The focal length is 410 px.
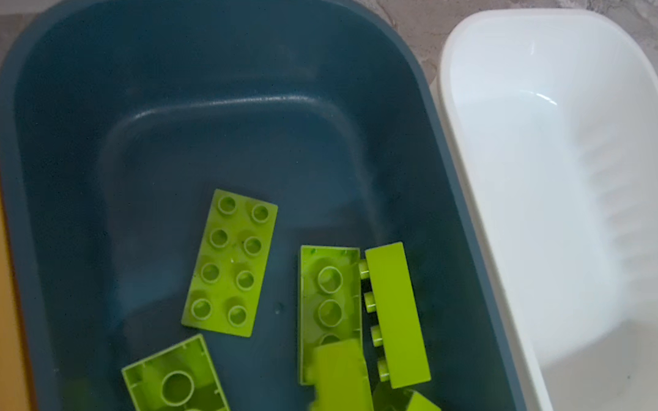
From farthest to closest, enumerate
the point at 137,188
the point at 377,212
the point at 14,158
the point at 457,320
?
the point at 377,212 → the point at 137,188 → the point at 457,320 → the point at 14,158

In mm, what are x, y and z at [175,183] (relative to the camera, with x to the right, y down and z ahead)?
(-73, -9, 215)

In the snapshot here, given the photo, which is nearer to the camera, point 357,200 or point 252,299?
point 252,299

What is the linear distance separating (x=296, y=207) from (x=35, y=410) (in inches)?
5.24

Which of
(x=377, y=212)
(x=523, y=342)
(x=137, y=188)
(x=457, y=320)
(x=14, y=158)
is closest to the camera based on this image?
(x=14, y=158)

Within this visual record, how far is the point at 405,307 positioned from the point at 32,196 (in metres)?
0.149

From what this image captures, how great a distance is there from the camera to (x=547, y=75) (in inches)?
10.56

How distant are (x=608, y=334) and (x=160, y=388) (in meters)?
0.274

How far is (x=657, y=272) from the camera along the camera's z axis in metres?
0.241

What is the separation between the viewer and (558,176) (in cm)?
28.2

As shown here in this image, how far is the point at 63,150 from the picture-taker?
18.4 centimetres

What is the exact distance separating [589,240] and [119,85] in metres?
0.294

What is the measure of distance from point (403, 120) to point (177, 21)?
0.343 ft

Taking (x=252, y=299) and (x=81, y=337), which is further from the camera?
(x=252, y=299)

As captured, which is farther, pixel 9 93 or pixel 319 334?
pixel 319 334

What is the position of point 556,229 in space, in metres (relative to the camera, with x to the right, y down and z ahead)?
(0.158, 0.016, 0.269)

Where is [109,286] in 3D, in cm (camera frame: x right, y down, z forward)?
(-9.5, 3.5, 19.2)

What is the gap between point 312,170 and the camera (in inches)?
9.25

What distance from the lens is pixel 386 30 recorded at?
0.640ft

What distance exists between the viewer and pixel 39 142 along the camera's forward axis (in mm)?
164

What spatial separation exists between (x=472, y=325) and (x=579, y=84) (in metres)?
0.186

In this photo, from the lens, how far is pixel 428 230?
19.9 cm

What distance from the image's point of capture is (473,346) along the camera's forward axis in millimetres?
176
